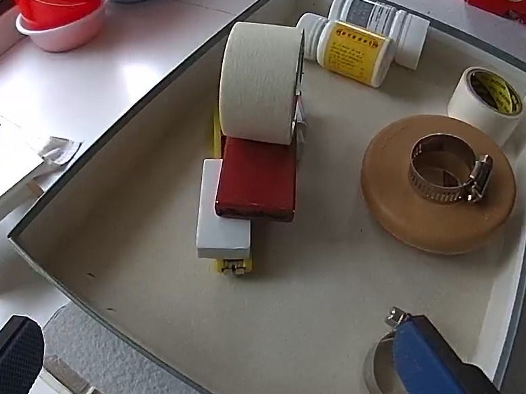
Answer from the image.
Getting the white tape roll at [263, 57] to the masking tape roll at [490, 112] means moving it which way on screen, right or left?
right
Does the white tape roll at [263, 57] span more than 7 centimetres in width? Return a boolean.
false
